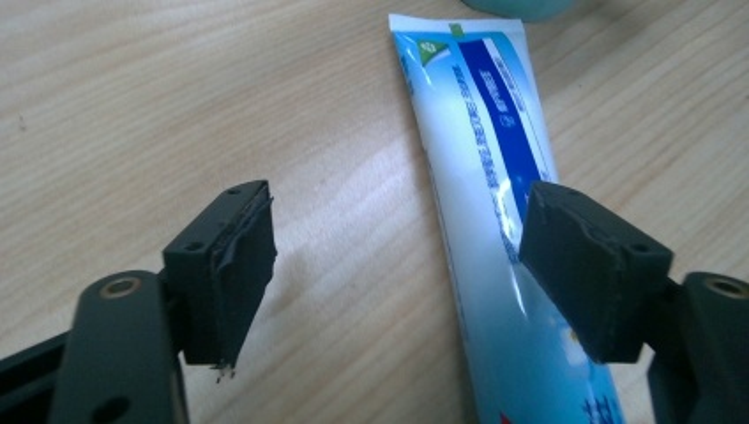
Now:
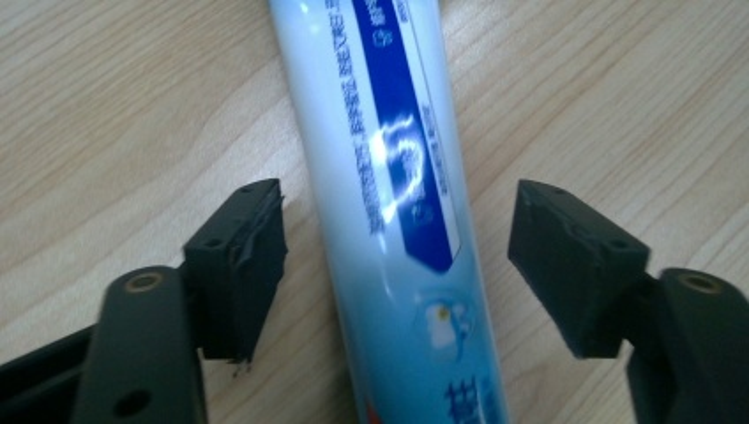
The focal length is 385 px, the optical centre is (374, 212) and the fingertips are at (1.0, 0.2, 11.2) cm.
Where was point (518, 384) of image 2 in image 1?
out of view
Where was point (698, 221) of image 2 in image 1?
out of view
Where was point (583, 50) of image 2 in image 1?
[649, 146]
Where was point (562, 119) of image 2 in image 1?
[638, 197]
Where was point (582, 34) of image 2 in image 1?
[646, 133]
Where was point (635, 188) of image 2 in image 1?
[708, 260]
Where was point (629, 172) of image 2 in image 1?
[701, 246]
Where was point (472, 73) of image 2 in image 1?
[561, 155]
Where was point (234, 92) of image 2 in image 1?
[374, 155]
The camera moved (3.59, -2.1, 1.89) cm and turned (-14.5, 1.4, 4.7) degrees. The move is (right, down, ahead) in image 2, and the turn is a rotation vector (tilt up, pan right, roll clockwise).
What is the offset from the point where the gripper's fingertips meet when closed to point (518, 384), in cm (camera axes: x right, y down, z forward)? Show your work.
Match in image 1: out of view, so can't triangulate
Depth by eye ≈ 12.0 cm
Right of the camera = (x - centre x) · depth / focal length = (518 - 374) · 12.0 / 385 = 4.5 cm
Down from the camera = (y - centre y) · depth / focal length = (384 - 212) · 12.0 / 385 = 5.4 cm
From the fingertips = (right, down, depth) - fingertips = (4.5, 5.4, 12.0) - (1.0, 0.2, 11.2) = (3.5, 5.2, 0.8) cm
Would the fingertips close on that exact spot? no
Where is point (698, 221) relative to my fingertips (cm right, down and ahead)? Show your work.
Match in image 1: out of view, so can't triangulate
Depth by eye ≈ 13.1 cm
Right of the camera ≈ 11.2 cm
Down from the camera ≈ 0.3 cm
From the fingertips = (right, down, depth) - fingertips = (11.2, 0.3, 13.1) - (1.0, 0.2, 11.2) = (10.2, 0.1, 1.9) cm
Would the fingertips close on that exact spot? no
